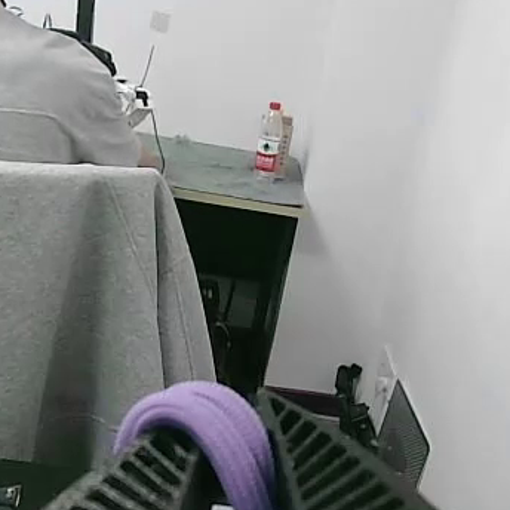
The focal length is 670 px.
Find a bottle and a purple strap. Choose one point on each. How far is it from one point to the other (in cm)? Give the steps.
Bottle: pixel (270, 140), depth: about 185.3 cm
Purple strap: pixel (214, 433), depth: about 10.9 cm
Difference in the image plane: about 42.8 cm
Depth difference = 185.3 - 10.9 = 174.4 cm
Straight-line distance = sqrt(difference in the image plane^2 + depth difference^2) = sqrt(42.8^2 + 174.4^2) = 179.6 cm
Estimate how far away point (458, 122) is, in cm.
149.0
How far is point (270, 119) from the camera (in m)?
1.83
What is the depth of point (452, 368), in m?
1.29
